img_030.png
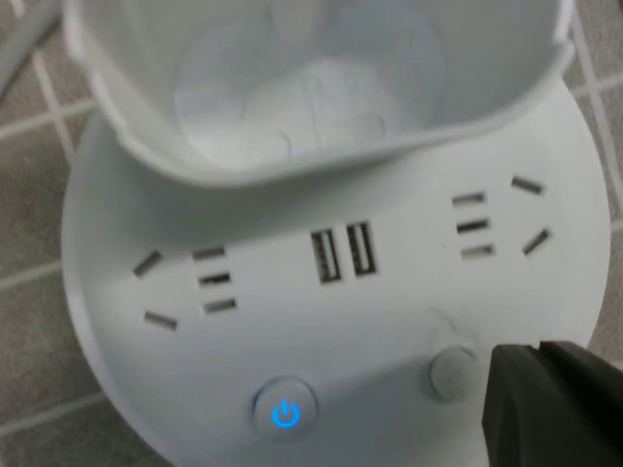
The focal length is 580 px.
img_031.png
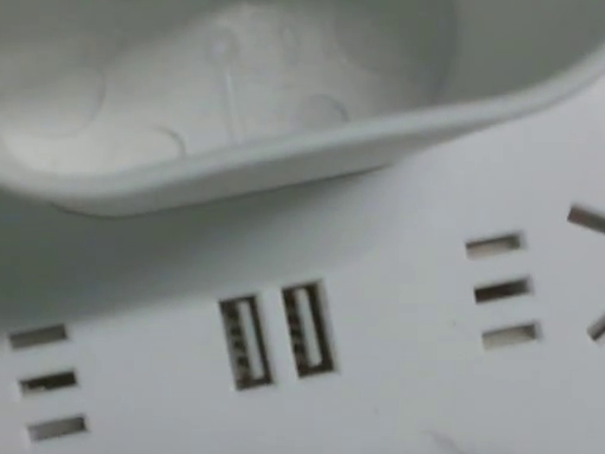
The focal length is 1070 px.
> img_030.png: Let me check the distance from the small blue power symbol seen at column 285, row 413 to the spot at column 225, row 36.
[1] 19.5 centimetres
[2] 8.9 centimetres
[2] 8.9 centimetres
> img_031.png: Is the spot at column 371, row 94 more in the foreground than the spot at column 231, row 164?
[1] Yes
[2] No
[2] No
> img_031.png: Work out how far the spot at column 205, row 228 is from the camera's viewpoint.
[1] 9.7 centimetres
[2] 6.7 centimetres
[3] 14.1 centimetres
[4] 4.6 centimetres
[3] 14.1 centimetres
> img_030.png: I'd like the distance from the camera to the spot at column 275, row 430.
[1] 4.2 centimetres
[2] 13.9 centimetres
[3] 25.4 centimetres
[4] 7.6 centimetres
[2] 13.9 centimetres
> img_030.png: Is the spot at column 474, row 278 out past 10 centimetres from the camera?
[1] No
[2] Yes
[2] Yes
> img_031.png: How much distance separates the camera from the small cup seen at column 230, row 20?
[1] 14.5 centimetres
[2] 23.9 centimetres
[1] 14.5 centimetres
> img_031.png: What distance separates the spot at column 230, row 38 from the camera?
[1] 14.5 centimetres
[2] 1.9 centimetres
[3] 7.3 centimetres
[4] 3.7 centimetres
[1] 14.5 centimetres
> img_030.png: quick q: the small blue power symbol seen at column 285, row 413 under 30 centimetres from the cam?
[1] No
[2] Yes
[2] Yes
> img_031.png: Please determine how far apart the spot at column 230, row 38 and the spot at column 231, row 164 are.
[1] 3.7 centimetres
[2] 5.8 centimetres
[2] 5.8 centimetres
